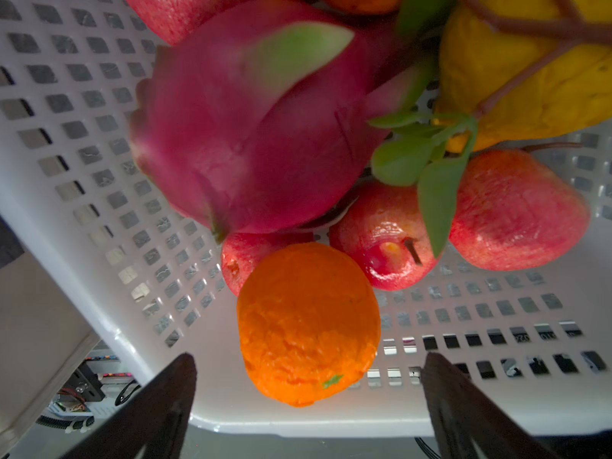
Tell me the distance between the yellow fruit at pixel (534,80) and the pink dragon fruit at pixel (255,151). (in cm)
about 8.7 cm
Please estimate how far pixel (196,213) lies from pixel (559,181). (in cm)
about 15.8 cm
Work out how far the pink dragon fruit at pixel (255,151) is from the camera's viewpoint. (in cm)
about 8.4 cm
